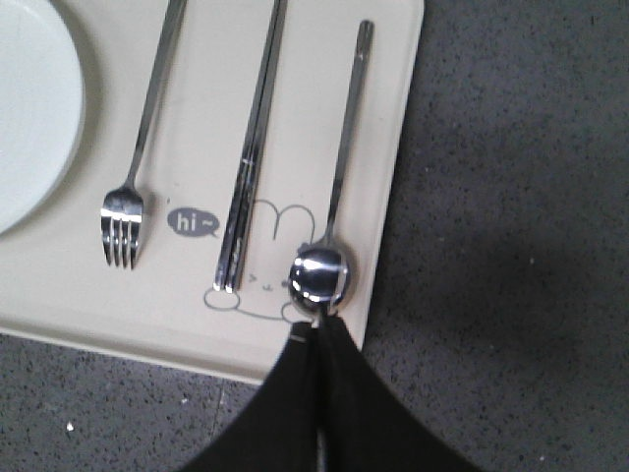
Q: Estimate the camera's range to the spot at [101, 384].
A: Roughly 0.291 metres
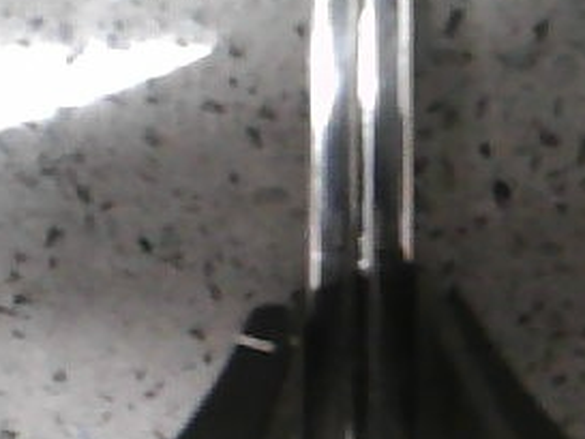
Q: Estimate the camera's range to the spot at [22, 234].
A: Roughly 0.124 metres
